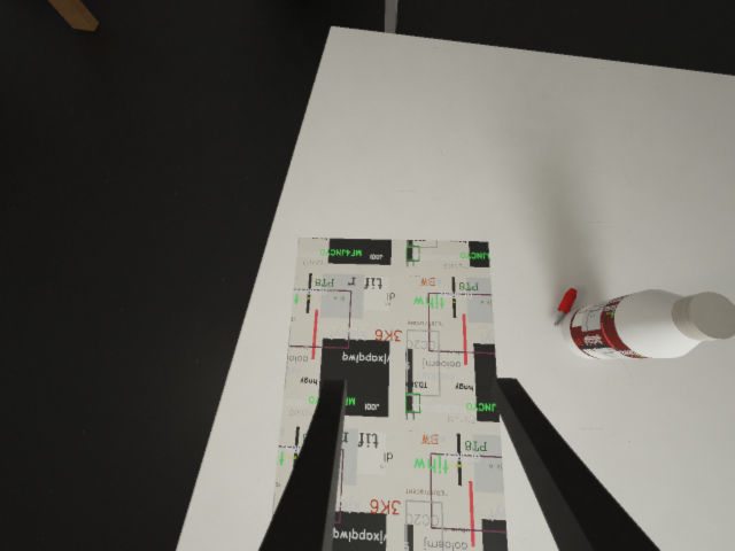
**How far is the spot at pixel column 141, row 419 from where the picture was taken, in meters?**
Around 1.054 m.

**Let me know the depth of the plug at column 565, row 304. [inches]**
Around 12.8 in.

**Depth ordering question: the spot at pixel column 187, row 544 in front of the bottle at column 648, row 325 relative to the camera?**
No.

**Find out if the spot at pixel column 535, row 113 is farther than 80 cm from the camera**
No.

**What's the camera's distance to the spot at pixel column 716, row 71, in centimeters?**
Around 132.4 cm.

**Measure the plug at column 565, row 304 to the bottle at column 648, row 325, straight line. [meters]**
Around 0.096 m.

